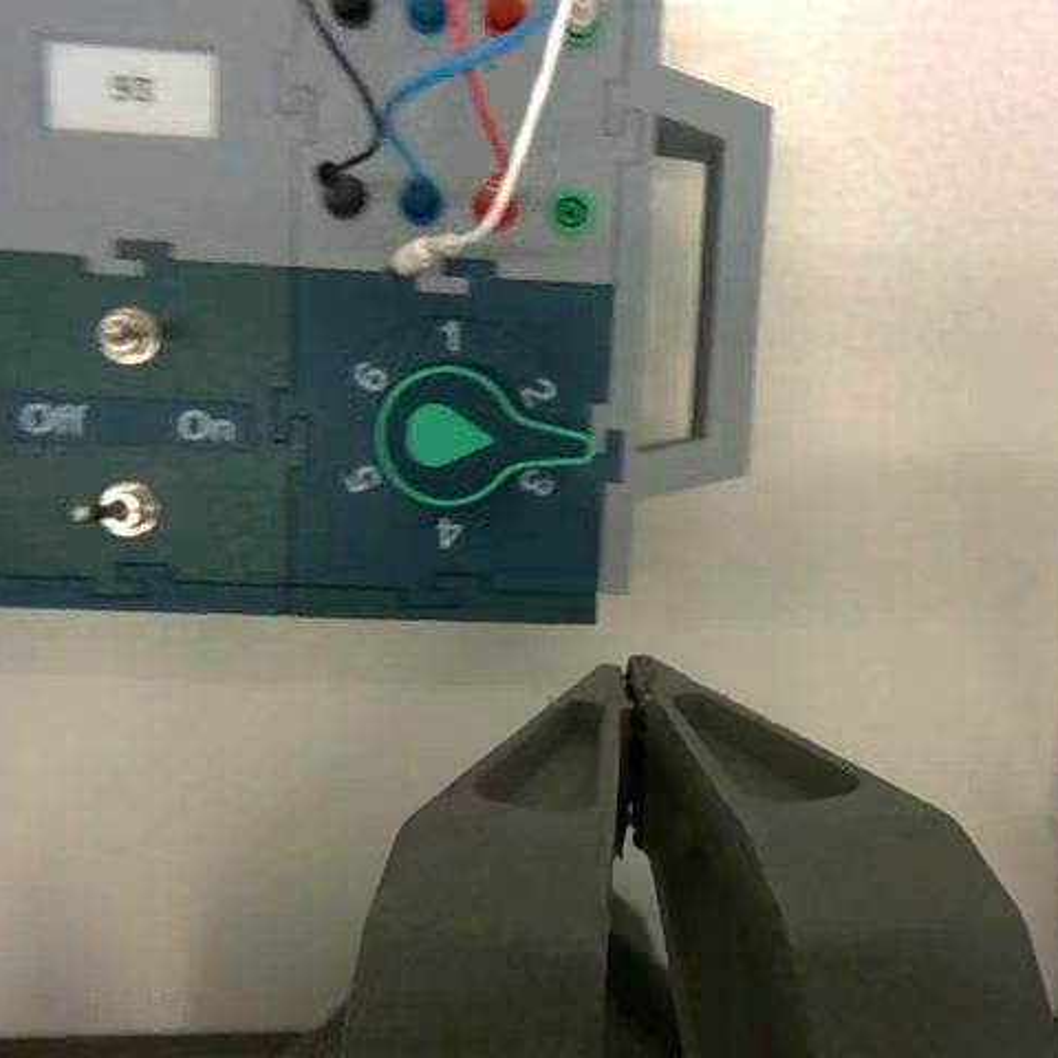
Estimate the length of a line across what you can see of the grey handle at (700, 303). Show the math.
Real size ~ 12.5 cm
Opposite edges: (689, 484), (714, 86)
Size in the image = sqrt((714 - 689)**2 + (484 - 86)**2) = 399 px
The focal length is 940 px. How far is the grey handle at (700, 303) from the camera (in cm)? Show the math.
Distance = focal length * real size / size in the image = 940 * 12.5 / 399 = 29.4 cm
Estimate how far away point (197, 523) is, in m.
0.29
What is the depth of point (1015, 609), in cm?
41.1
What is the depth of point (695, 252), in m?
0.38
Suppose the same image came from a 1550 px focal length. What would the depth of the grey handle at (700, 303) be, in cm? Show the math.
Distance = focal length * real size / size in the image = 1550 * 12.5 / 399 = 48.6 cm
